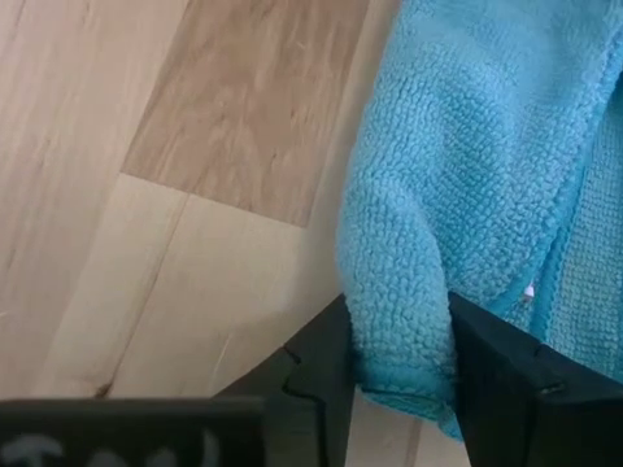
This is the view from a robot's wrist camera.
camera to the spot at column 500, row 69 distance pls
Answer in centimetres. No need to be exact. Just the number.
11
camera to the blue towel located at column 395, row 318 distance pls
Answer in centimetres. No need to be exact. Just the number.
8
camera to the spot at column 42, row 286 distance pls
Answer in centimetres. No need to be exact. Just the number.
8
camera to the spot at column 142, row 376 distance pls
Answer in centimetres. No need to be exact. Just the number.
8
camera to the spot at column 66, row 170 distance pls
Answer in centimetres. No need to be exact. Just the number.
9
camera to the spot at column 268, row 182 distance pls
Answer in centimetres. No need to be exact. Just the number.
10
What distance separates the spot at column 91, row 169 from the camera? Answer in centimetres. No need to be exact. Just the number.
9
